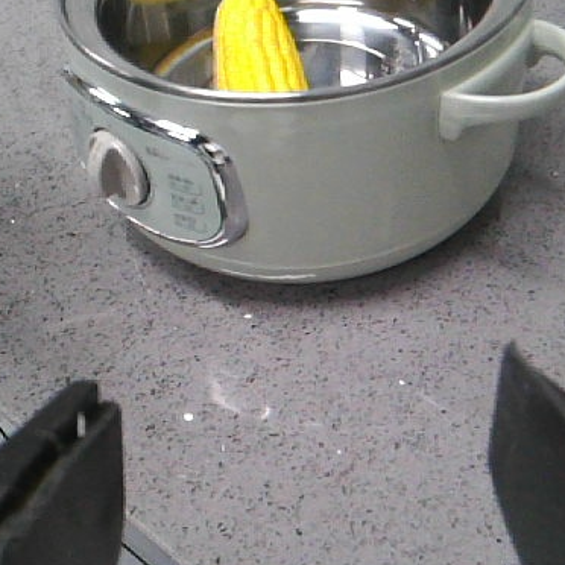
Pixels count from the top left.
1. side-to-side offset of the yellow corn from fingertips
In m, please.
Approximately 0.024 m left.
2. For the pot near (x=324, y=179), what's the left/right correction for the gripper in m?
Roughly 0.012 m right for the pot.
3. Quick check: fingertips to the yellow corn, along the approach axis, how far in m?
Something like 0.318 m.
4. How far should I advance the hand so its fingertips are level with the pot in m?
I'd say 0.215 m.
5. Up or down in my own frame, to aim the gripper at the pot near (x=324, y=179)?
Move the gripper down.
